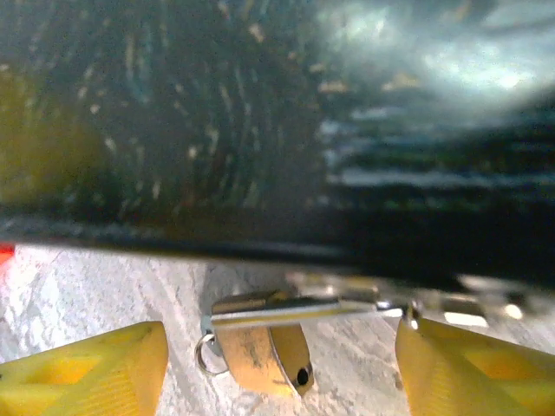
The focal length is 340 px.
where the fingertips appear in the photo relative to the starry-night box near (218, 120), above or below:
below
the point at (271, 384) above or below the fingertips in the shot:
below
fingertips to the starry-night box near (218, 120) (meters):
0.08
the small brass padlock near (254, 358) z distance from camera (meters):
0.10
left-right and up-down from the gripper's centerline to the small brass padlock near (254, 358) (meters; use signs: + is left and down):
(0.01, 0.01)
